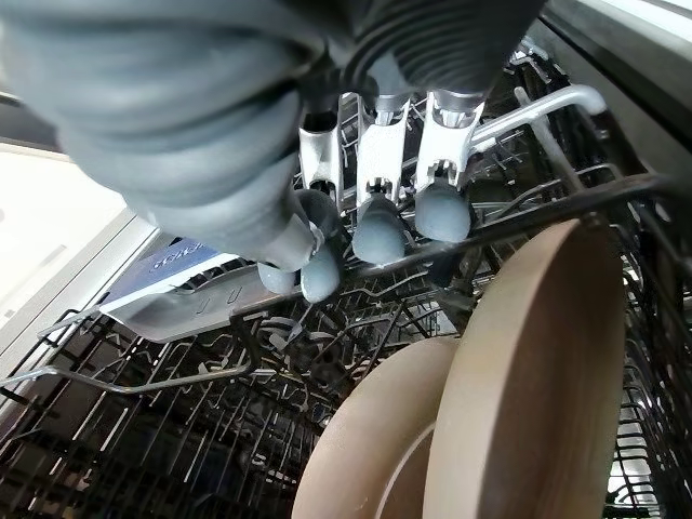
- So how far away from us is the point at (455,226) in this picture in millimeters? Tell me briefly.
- Maybe 108 millimeters.
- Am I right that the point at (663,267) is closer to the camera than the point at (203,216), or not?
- no
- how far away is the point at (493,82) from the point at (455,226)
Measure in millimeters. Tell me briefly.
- Approximately 40 millimeters.
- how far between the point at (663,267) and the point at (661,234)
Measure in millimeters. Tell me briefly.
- I'd say 55 millimeters.
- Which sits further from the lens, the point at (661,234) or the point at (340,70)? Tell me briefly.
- The point at (661,234) is further away.
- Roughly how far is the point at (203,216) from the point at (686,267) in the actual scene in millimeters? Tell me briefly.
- Looks like 128 millimeters.
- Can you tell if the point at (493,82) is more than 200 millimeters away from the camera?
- no
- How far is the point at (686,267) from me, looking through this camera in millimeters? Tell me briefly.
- The point at (686,267) sits about 94 millimeters away.
